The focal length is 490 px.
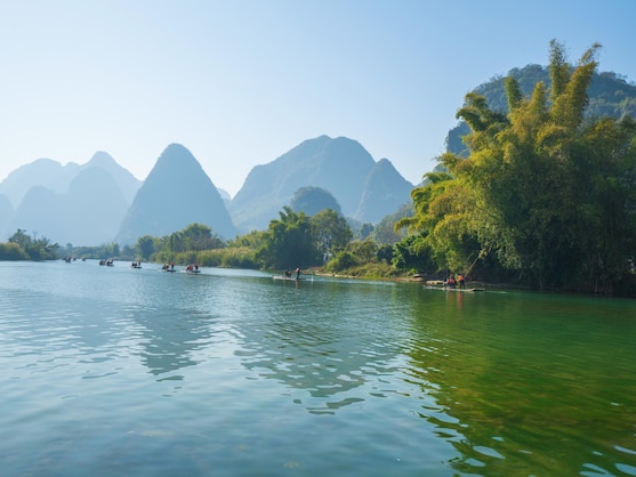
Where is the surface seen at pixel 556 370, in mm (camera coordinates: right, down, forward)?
(5907, 3265, 12088)

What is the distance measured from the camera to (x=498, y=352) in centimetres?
1438

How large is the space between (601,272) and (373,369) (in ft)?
118

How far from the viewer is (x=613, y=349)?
15287mm

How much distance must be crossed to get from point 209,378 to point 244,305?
16.6 m

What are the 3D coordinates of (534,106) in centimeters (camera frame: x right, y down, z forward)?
(1813, -1101, 4083)

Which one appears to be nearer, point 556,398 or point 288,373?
point 556,398

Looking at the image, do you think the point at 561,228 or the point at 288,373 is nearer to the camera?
the point at 288,373

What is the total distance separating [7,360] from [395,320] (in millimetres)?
14600

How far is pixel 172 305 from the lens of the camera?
26823mm

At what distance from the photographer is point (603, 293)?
40.4 m

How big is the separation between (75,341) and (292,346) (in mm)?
6591

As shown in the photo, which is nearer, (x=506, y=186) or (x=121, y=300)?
(x=121, y=300)

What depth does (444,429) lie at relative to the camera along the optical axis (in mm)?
7537

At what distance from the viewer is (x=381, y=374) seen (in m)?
11.3

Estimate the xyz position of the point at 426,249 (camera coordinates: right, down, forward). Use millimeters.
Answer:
(13141, 1322, 59334)

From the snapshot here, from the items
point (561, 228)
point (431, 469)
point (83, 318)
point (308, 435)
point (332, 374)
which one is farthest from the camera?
point (561, 228)

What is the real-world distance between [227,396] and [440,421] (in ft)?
12.9

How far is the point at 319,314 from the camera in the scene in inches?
928

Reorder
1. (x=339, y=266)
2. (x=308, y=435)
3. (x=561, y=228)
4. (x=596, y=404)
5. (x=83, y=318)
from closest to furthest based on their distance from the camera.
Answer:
1. (x=308, y=435)
2. (x=596, y=404)
3. (x=83, y=318)
4. (x=561, y=228)
5. (x=339, y=266)

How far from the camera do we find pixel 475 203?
43.6m

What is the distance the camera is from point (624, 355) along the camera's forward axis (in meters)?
14.4

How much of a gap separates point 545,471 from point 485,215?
38629 mm
